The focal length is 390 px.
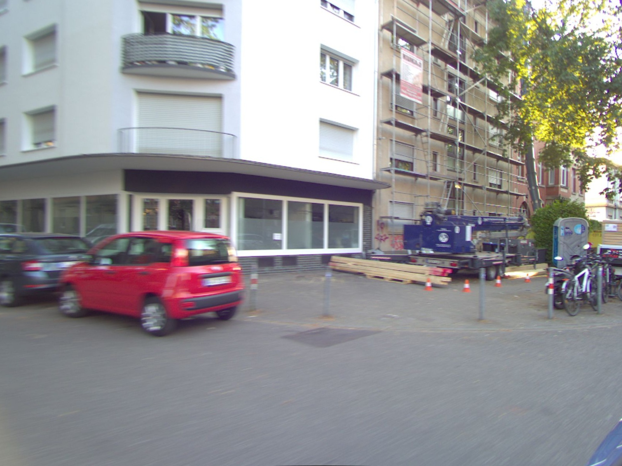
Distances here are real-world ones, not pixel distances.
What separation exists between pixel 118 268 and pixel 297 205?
9.31 m

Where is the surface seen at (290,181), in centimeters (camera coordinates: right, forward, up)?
(-71, 1382, 176)

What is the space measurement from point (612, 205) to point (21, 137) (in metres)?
53.0

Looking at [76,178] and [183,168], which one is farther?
[76,178]

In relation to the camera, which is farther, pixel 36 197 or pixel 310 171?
pixel 36 197

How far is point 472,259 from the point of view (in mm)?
11988

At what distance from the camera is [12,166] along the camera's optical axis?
12.3 metres

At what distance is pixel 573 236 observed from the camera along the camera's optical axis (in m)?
17.2

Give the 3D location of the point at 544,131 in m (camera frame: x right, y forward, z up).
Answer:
(10.91, 17.63, 4.56)

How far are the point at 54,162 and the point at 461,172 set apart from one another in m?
18.8

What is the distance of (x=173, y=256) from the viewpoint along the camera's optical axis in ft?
19.1

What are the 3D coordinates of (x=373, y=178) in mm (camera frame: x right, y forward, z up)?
(2712, 16461, 2256)

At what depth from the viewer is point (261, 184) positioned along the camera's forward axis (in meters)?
13.1

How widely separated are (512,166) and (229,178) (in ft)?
69.5

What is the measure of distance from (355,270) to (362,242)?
2.72 meters

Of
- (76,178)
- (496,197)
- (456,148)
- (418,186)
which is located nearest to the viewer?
(76,178)

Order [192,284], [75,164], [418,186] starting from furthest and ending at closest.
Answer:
[418,186] → [75,164] → [192,284]

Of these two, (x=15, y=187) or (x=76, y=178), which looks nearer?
(x=76, y=178)

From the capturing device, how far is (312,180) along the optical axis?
14340mm

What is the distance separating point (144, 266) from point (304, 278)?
21.5 feet

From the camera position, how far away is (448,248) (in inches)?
452

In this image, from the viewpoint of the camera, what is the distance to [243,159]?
1095 centimetres

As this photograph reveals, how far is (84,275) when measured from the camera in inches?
267
